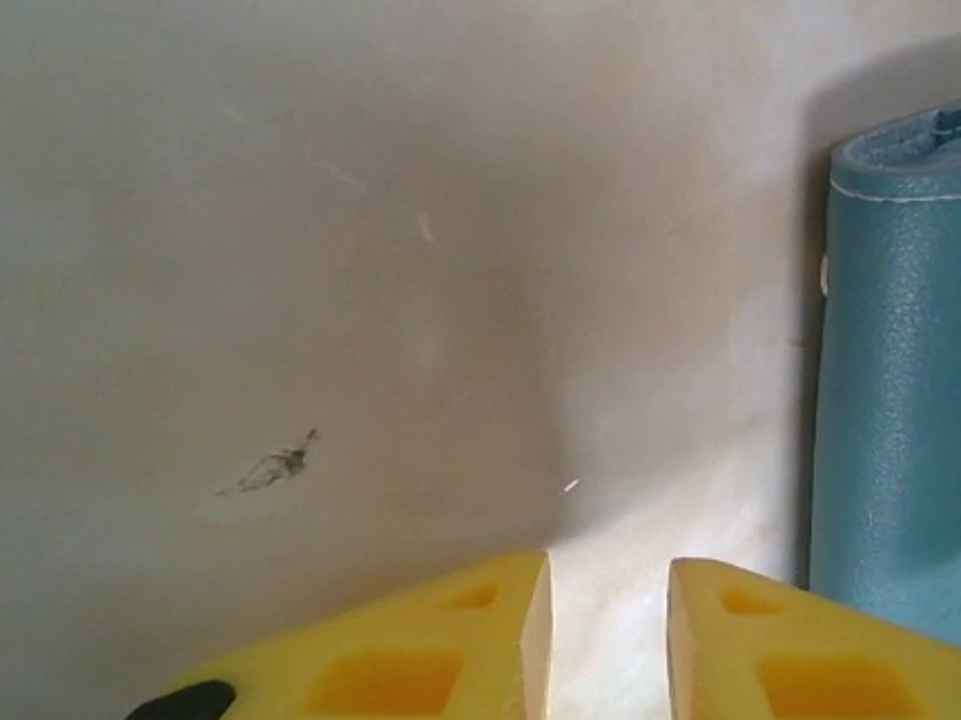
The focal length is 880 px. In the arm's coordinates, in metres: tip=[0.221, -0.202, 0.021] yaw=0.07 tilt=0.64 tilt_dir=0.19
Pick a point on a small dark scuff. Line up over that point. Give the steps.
Small dark scuff: at (286, 464)
Where the gripper would land: (563, 550)
Gap right in the picture ≈ -0.029 m
Gap up in the picture ≈ 0.022 m
Picture right, in the arm's axes = (cos(yaw), sin(yaw)) = (cos(0.07), sin(0.07)) = (0.998, 0.070)
Picture up, in the arm's axes = (-sin(yaw), cos(yaw)) = (-0.070, 0.998)
Move = gap right · picture right + gap up · picture up = -0.029 · (0.998, 0.070) + 0.022 · (-0.070, 0.998) = (-0.030, 0.020) m
Goal = tip + move = (0.221, -0.202) + (-0.030, 0.020) = (0.191, -0.182) m
Distance to move = √((-0.030)² + 0.020²) = 0.036 m
Lined up before moving (within 0.02 m)? 0.036 ≥ 0.02, so no
